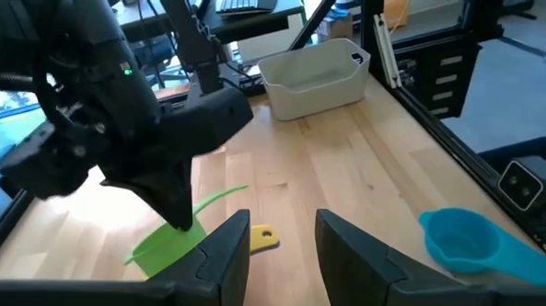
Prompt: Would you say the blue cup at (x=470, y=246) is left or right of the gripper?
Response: Right

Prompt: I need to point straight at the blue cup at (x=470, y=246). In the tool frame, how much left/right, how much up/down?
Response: 215 mm right, 127 mm down

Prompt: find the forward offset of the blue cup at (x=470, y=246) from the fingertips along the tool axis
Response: About 166 mm

